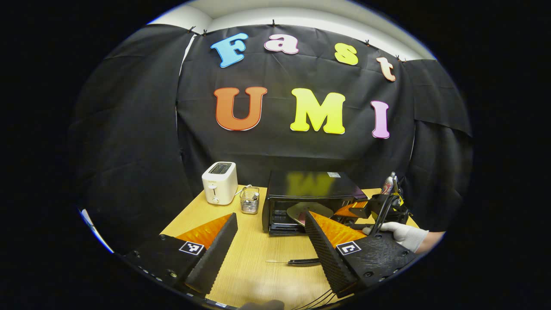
Is the black electric oven at pixel (310, 189) set back farther from the camera than the white toaster at pixel (219, 182)? Reply YES or NO.
NO.
the depth at the plate at pixel (298, 213), in millimeters? No need to be exact. Digits only.
431
Find the depth of the spot at (320, 141). In millimeters, please. No need to be exact. Digits only.
724
what's the real distance the plate at pixel (298, 213) to the spot at (349, 70)
In millimeters, please. No need to be exact. Digits only.
973
Along the viewing direction, how far away is the spot at (292, 156), in millimeters? No need to be exact. Digits only.
744
